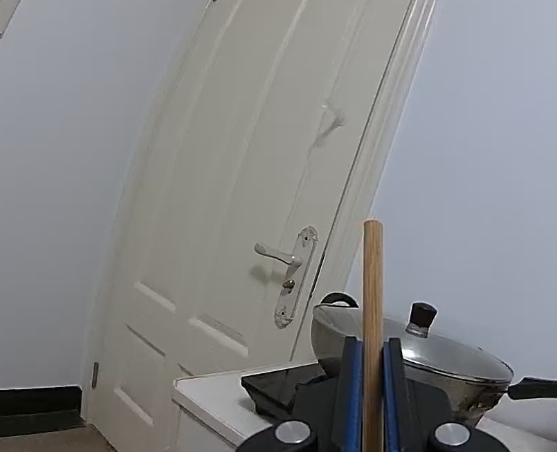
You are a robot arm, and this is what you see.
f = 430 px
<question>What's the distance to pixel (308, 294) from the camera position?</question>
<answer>100.9cm</answer>
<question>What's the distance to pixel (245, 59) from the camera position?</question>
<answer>132.2cm</answer>
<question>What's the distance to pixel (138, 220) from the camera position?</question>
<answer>147.9cm</answer>
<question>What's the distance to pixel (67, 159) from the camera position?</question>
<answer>137.4cm</answer>
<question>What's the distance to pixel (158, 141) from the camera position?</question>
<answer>149.4cm</answer>
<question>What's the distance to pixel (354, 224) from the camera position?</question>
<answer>97.0cm</answer>
